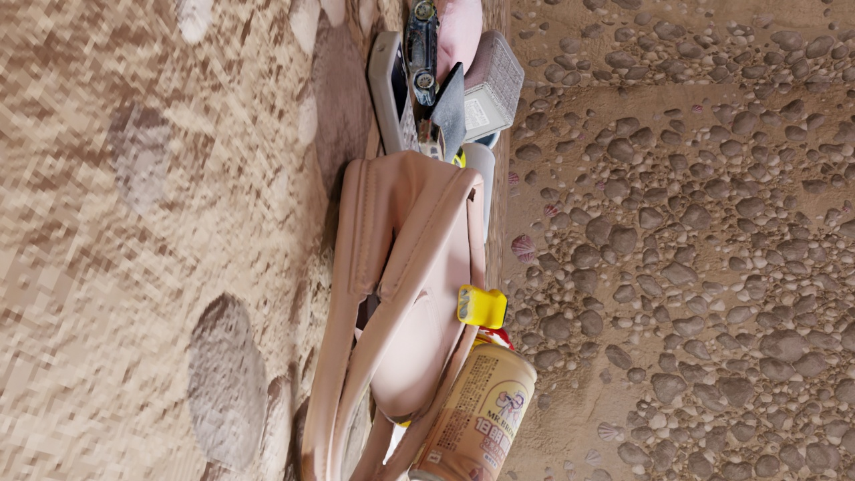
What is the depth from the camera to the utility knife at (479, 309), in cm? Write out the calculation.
Opposite edges: (457, 303), (506, 311)
True size across the view ≈ 3.9 cm
Apparent size = √((506 - 457)² + (311 - 303)²) = 50 px
Focal length ≈ 610 px
Depth = focal length · true size / apparent size = 610 · 3.9 / 50 = 47.6 cm
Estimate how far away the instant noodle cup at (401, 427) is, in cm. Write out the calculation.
Opposite edges: (383, 461), (513, 345)
True size across the view ≈ 15.8 cm
Apparent size = √((513 - 383)² + (461 - 345)²) = 174 px
Depth = focal length · true size / apparent size = 610 · 15.8 / 174 = 55.4 cm
